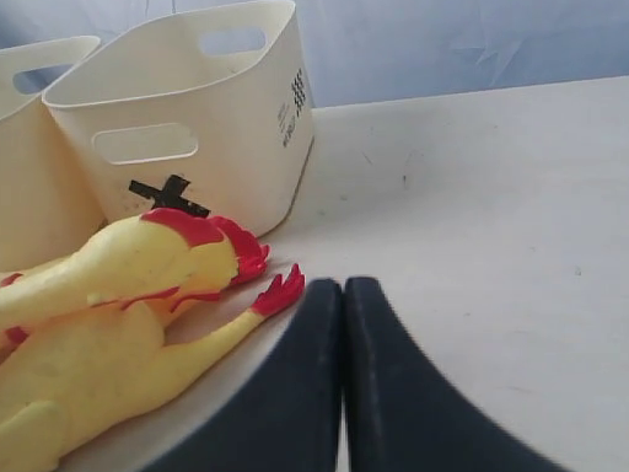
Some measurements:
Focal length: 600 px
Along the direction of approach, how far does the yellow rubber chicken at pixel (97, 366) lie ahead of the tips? roughly 17.5cm
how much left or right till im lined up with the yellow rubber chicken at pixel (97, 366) left: 13.3cm
